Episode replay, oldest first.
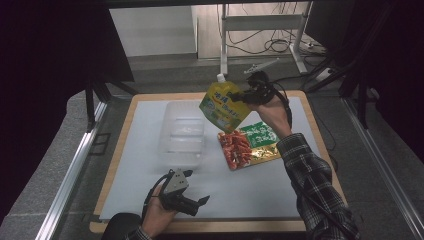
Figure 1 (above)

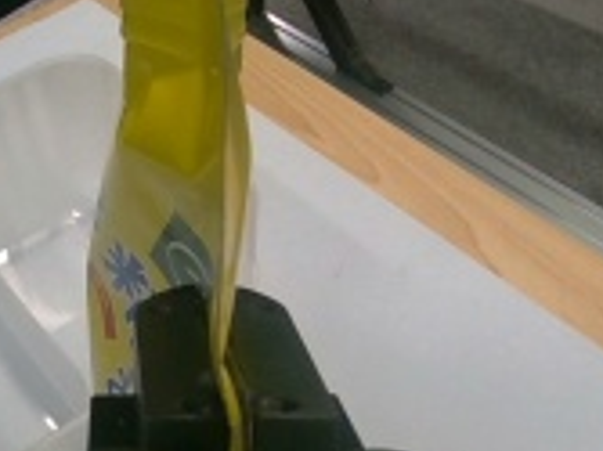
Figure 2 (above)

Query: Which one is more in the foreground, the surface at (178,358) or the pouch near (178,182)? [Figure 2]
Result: the surface at (178,358)
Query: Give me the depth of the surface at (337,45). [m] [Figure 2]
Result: 1.496 m
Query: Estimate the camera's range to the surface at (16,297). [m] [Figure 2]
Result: 0.368 m
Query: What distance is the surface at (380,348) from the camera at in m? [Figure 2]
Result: 0.362 m
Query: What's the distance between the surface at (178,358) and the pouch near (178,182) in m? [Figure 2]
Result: 0.038 m
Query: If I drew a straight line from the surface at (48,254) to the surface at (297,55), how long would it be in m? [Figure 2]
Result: 1.249 m
